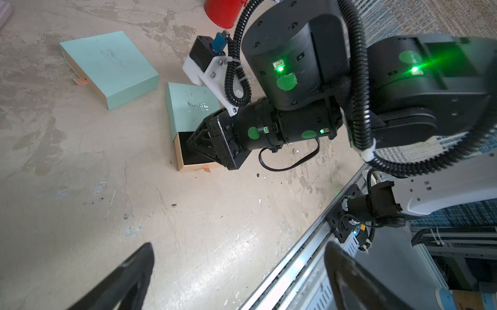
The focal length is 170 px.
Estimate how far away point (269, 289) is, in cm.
29.9
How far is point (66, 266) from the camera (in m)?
0.190
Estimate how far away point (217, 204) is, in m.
0.298
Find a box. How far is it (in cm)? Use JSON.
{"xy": [104, 58], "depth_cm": 24.4}
